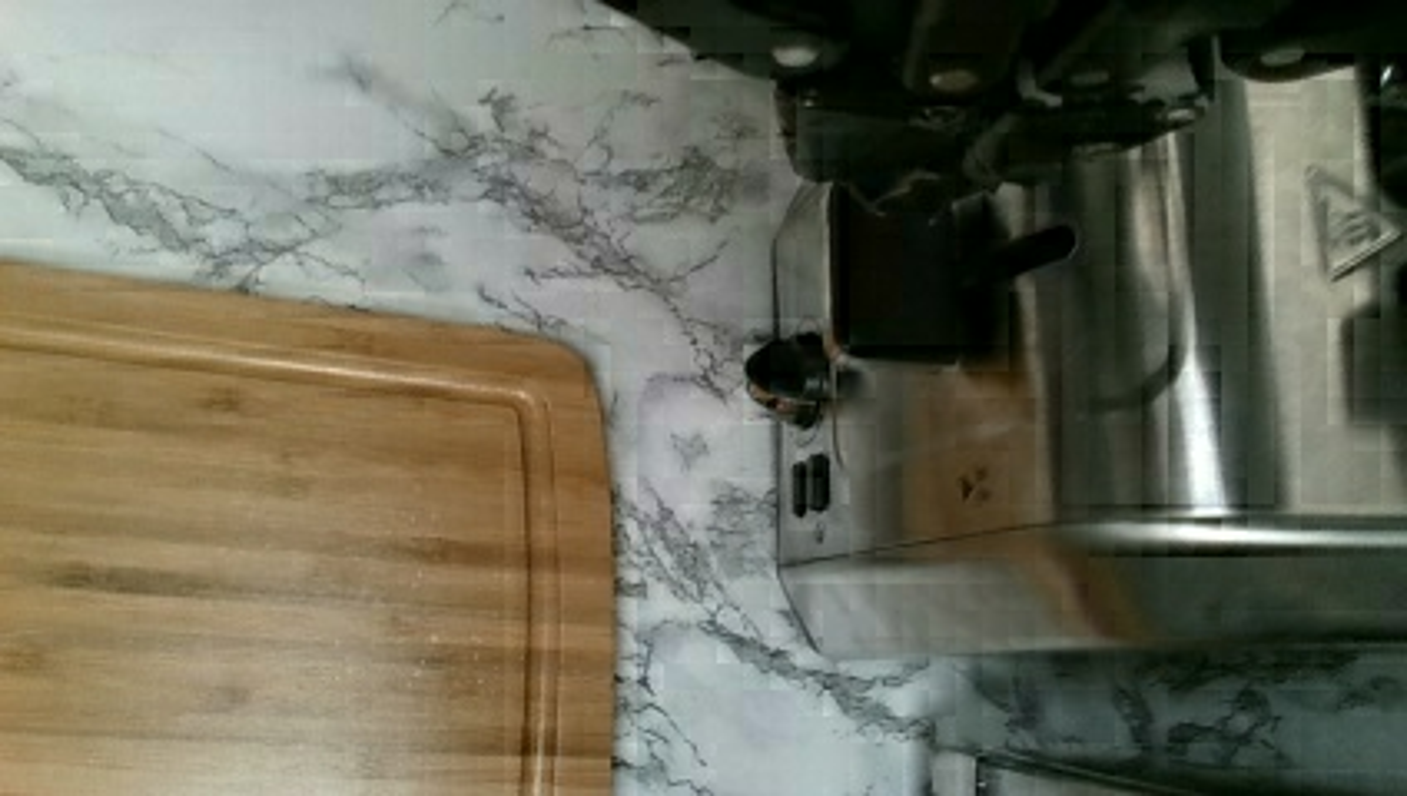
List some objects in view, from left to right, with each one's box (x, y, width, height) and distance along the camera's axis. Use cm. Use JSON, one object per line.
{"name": "wooden cutting board", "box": [0, 265, 614, 531], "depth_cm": 28.5}
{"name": "stainless steel espresso machine", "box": [630, 0, 777, 657], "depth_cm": 19.0}

